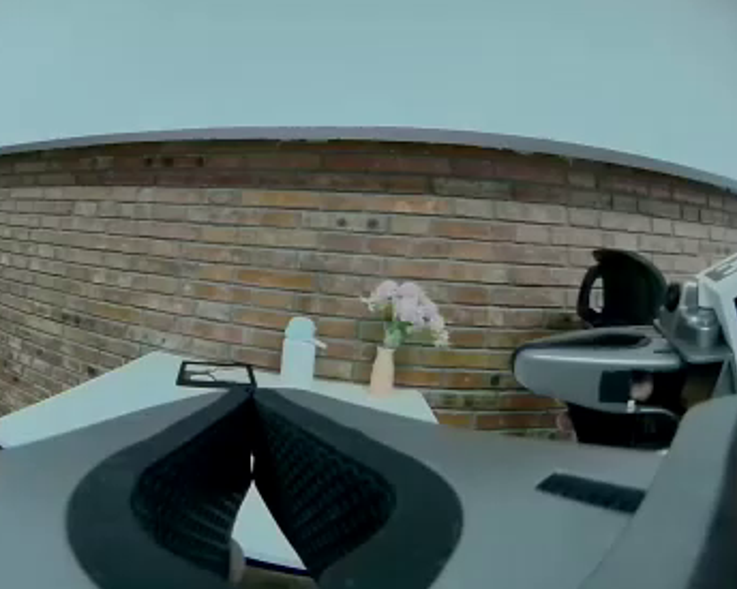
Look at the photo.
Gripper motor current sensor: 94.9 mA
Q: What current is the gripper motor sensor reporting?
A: 94.9 mA
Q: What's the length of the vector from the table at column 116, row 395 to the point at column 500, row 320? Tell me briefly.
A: They're about 97.6 cm apart.
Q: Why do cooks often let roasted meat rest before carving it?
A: Resting helps the meat keep more of its juices when it is cut.
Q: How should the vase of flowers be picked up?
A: Gently, by the vase, keeping it upright.
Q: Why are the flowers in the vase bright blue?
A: The flowers aren't bright blue; they are a pale pinkish-purple.
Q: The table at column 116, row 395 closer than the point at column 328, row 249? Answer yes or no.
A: yes
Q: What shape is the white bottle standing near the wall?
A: It is roughly cylindrical, with a rounded top.
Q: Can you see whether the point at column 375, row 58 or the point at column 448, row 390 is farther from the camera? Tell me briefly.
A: It's the point at column 448, row 390.
